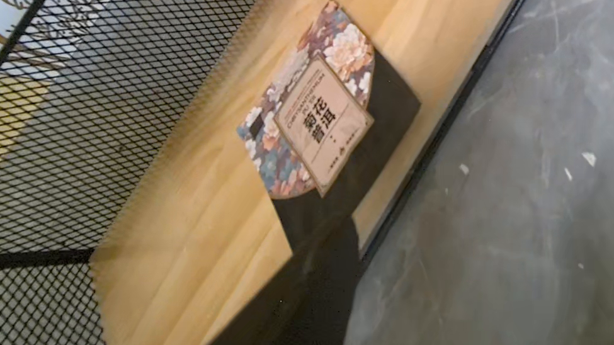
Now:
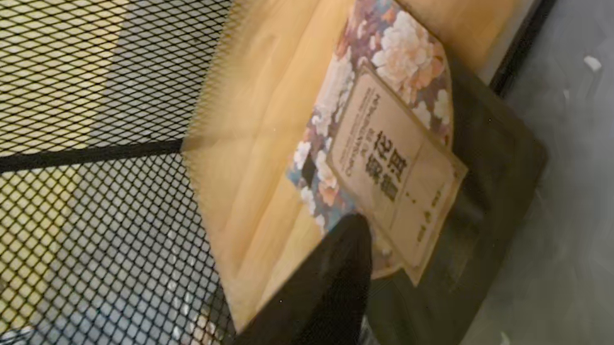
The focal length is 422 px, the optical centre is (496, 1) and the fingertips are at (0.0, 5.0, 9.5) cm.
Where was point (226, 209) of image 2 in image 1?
[136, 317]
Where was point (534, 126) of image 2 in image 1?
[424, 215]
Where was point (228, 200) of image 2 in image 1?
[141, 308]
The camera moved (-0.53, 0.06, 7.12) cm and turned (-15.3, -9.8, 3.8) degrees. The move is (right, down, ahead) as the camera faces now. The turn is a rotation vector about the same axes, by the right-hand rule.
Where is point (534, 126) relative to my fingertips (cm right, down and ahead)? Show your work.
In image 1: (424, 215)
Lens distortion: small, but non-square pixels can throw off triangulation
Depth: about 11.9 cm
Right of the camera: about 1.1 cm
Down from the camera: about 3.3 cm
Offset = (right, down, depth) - fingertips = (1.1, 3.3, 11.9) - (0.0, 5.0, 9.5) = (1.1, -1.7, 2.4) cm
Between the fingers? no
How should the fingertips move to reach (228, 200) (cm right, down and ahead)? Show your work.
In image 1: (141, 308)
Lens distortion: small, but non-square pixels can throw off triangulation
Depth: about 19.3 cm
Right of the camera: about -12.3 cm
Down from the camera: about 8.5 cm
Offset = (right, down, depth) - fingertips = (-12.3, 8.5, 19.3) - (0.0, 5.0, 9.5) = (-12.3, 3.5, 9.8) cm
Between the fingers? no
